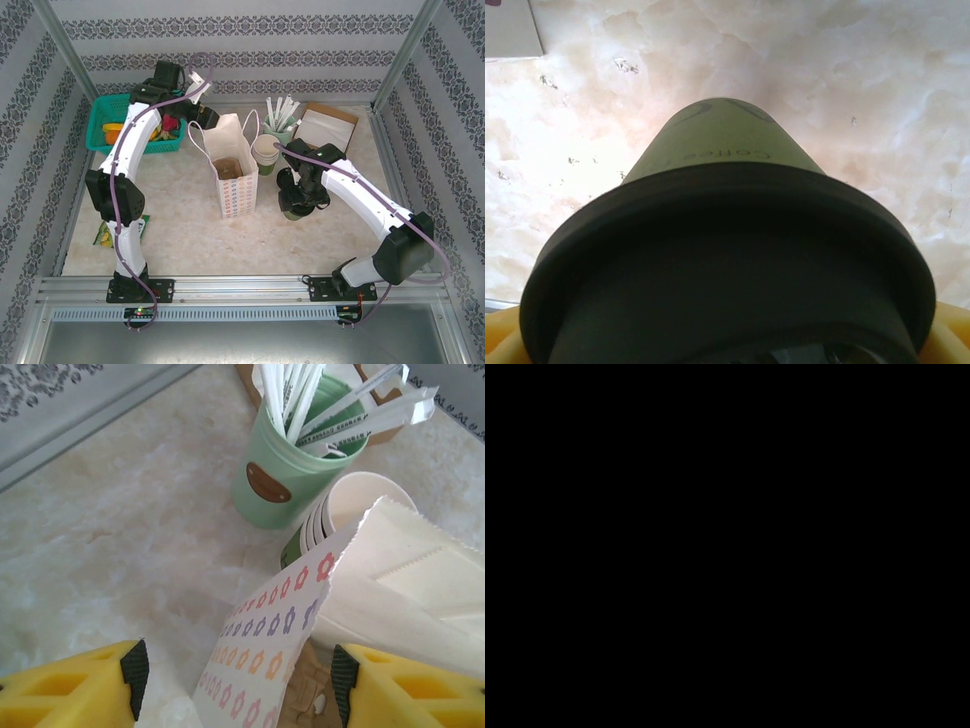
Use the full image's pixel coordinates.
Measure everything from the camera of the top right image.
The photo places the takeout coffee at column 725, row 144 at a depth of 7.9 cm.
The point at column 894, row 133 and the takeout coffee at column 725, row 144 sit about 17.5 cm from each other.
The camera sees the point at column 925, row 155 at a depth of 21.7 cm.
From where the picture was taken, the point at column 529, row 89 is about 20.5 cm away.
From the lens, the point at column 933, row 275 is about 25.4 cm away.
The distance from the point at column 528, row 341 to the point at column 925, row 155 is 24.0 cm.
